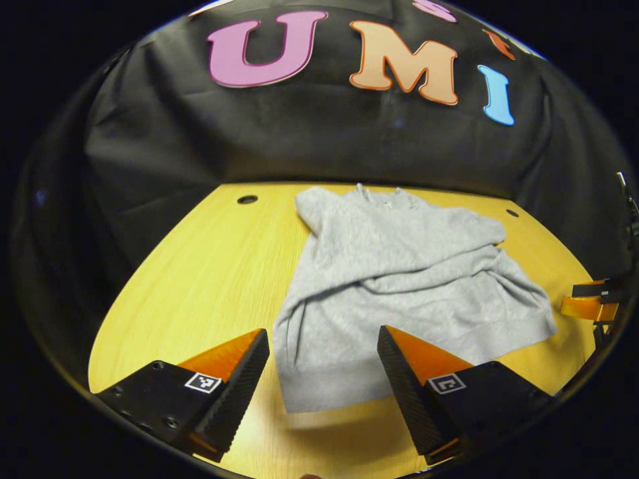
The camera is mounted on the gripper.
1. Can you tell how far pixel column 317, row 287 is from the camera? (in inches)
9.4 in.
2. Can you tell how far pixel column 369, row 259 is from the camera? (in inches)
10.9 in.
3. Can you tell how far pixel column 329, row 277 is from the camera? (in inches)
9.8 in.
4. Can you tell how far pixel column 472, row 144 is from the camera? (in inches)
18.7 in.
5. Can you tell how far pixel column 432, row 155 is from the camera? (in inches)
20.4 in.
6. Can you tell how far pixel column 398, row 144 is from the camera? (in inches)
19.7 in.
